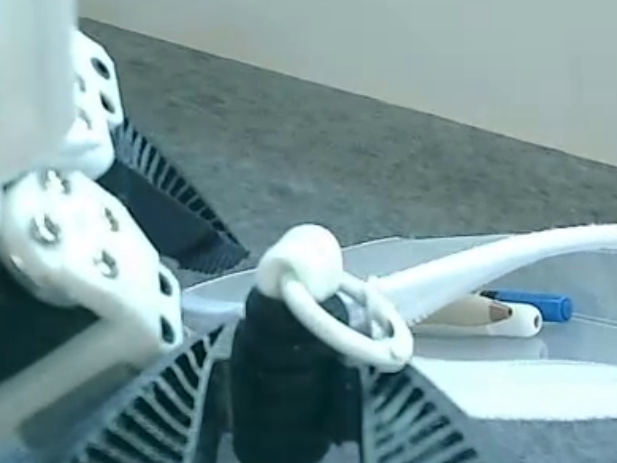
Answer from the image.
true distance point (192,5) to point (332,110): 12.4 centimetres
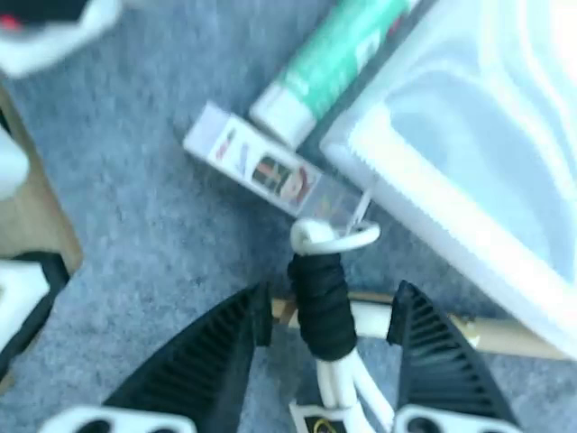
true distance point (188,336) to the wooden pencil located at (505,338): 10.7 centimetres
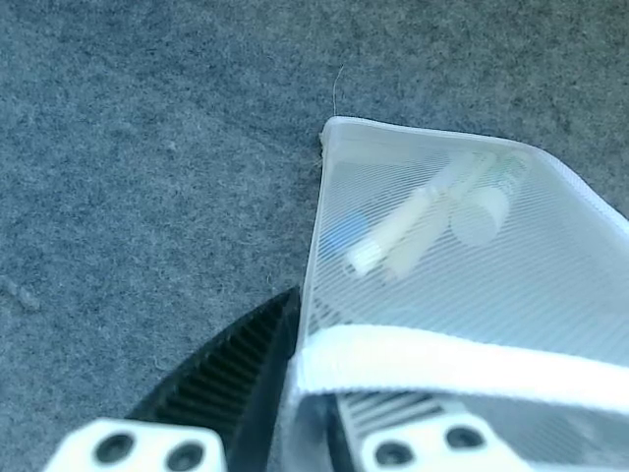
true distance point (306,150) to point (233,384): 18.6 centimetres
